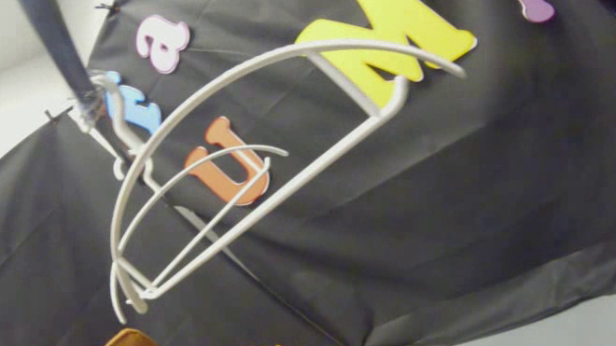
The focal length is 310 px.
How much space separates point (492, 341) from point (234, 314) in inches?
44.99

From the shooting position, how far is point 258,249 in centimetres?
109.0

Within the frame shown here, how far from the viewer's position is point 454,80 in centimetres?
63.7

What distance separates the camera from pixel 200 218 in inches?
42.79

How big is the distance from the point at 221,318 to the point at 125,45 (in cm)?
119.2

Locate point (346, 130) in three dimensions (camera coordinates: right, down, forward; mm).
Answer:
(102, -129, 776)

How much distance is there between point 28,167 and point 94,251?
467 millimetres

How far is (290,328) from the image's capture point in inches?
45.96

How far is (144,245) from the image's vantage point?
2.861ft

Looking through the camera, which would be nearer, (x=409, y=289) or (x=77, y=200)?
(x=77, y=200)

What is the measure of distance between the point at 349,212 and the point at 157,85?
0.76 meters

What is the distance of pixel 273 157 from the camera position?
34.48 inches

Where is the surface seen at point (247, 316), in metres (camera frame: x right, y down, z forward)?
(-0.228, 0.645, 1.048)

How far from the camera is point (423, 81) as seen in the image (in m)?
0.66

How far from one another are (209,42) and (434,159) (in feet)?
2.28

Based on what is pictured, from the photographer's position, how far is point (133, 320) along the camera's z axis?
81.0 cm

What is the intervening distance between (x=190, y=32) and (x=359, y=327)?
58.46 inches

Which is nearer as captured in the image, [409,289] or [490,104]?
[490,104]

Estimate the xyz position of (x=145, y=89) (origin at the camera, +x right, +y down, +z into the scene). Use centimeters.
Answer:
(-51.4, -34.1, 86.2)

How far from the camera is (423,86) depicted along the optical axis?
0.67 m

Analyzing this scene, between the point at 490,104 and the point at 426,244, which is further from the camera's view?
the point at 426,244
